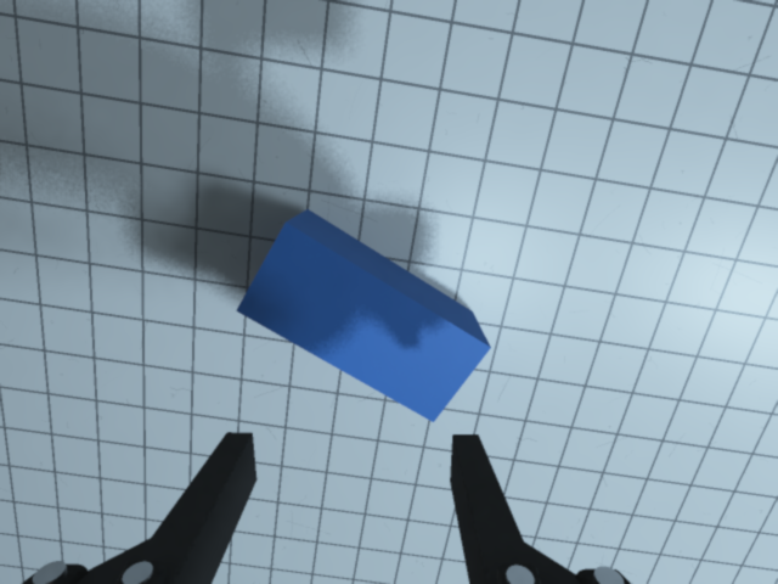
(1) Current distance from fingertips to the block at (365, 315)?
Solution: around 65 mm
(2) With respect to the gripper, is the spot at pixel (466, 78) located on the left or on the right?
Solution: right
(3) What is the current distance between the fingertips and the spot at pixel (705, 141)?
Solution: around 204 mm
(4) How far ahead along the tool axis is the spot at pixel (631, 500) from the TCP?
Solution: around 108 mm
